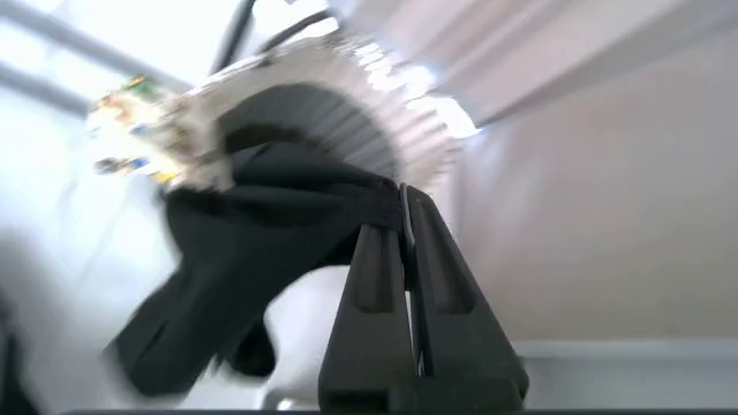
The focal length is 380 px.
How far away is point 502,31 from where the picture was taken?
1.041 metres

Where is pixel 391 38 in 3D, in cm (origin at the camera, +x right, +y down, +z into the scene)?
(8.2, -50.9, 112.4)

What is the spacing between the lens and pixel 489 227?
120.3cm

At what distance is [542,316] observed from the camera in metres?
0.988

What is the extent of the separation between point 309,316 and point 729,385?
84.1 cm

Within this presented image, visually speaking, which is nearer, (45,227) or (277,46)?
(277,46)

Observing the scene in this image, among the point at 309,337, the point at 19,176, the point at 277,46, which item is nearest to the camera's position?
the point at 277,46

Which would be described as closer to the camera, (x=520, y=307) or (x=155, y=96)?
(x=155, y=96)

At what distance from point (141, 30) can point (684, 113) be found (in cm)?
130.7

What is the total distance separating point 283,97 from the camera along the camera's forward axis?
72.0 cm

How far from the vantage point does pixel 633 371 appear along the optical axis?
79.4cm

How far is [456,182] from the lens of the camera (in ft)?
4.522

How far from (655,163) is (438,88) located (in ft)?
2.148

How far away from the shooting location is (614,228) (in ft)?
3.016

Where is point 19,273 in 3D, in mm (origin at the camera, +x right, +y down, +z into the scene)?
(-601, 116, 642)

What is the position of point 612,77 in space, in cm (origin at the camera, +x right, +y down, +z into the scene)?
(70.3, -36.6, 103.9)

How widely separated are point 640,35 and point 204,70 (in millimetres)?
1118

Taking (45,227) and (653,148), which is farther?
(653,148)

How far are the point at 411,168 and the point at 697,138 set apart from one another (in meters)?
0.679

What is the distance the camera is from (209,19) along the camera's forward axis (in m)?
0.969

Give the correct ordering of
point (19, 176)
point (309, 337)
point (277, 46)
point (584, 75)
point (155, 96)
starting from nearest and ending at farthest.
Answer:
point (155, 96)
point (277, 46)
point (19, 176)
point (309, 337)
point (584, 75)

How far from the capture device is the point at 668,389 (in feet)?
2.430

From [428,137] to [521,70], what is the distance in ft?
1.957
